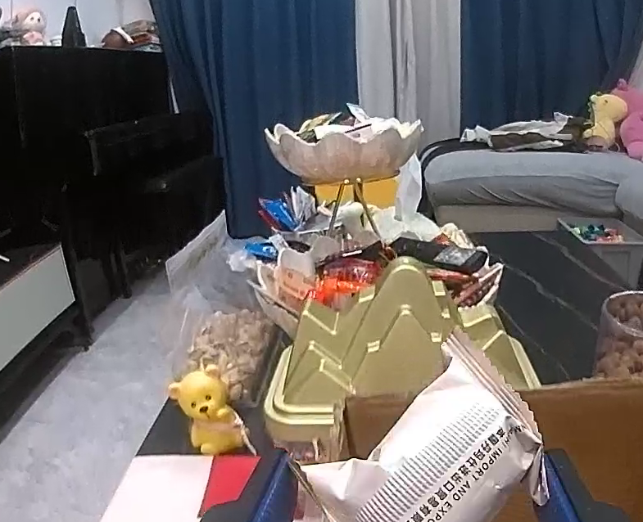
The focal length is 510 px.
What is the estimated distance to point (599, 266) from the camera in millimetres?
834

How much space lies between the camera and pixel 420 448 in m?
0.10

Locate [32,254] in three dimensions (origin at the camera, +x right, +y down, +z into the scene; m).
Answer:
(-0.968, -0.055, 1.483)

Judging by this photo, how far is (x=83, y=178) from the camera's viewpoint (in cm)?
156.3

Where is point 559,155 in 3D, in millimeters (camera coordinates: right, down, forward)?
(961, -466, 1891)

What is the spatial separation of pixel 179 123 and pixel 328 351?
84.86 inches

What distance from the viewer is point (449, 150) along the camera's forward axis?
84.70 inches

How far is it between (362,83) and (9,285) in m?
1.91

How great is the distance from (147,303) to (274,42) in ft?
4.66

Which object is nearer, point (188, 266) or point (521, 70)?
point (188, 266)

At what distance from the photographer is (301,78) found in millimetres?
2489

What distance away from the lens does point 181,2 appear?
2.45m

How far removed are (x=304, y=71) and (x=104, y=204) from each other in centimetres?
120.8

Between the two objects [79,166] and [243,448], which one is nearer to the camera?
[243,448]

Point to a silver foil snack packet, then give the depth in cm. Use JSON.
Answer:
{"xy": [444, 477], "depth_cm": 9.2}

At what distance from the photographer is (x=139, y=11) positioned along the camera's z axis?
2.56m

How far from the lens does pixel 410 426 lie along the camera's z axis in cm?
10.5

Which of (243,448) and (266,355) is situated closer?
(243,448)
